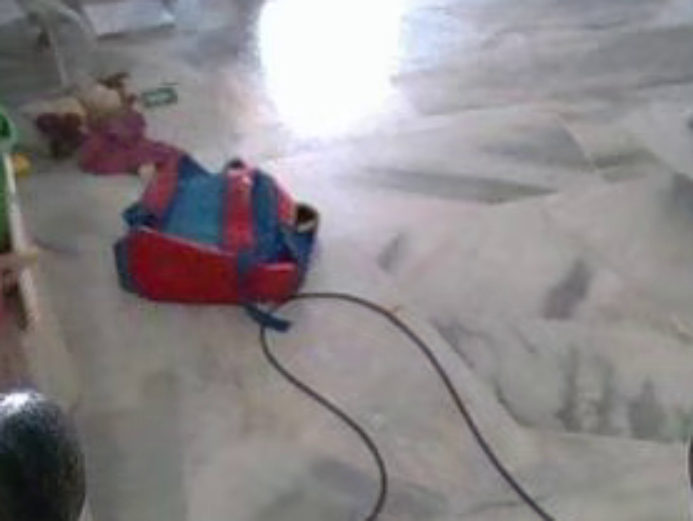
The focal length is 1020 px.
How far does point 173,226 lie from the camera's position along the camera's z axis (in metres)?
1.42

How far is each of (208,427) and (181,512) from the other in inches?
4.98

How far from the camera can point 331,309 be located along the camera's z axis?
1314 millimetres

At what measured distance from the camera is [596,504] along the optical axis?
3.375 feet

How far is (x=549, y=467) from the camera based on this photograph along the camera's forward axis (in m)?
1.07

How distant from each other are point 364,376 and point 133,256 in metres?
0.35

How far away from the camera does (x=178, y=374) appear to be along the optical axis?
3.971 feet

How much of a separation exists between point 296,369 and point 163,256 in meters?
0.24

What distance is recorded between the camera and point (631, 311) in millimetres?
1295

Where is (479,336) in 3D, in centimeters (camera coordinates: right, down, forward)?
(16.2, 9.5, 125.8)

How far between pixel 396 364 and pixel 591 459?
26.1 cm

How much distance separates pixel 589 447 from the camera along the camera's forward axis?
3.596 ft

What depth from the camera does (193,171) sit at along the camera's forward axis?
155.9cm

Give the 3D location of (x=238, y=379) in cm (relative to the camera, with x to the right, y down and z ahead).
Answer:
(-12.8, 14.1, 119.9)

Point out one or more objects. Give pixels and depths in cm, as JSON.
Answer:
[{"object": "red-and-blue backpack", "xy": [216, 236], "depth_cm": 140.3}]
